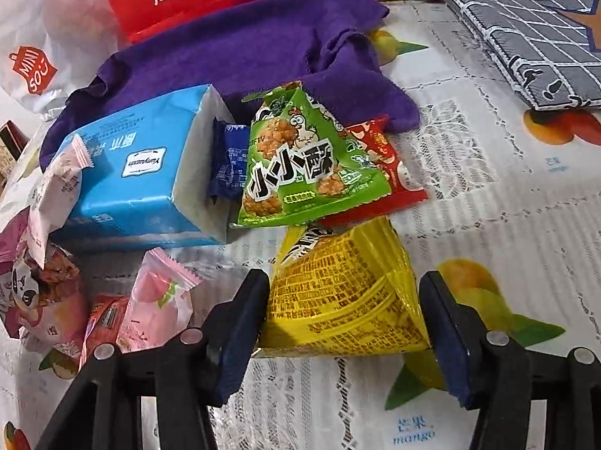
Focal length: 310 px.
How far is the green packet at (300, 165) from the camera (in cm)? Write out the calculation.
Physical size ≈ 6.2 cm
Edge pixels: (274, 89), (318, 218)
Size in the image = √((318 − 274)² + (218 − 89)²) = 136 px
Distance from the camera = focal length × physical size ÷ size in the image = 310 × 6.2 ÷ 136 = 14.1 cm
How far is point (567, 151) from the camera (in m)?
0.170
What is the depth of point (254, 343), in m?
0.085
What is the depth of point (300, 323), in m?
0.084
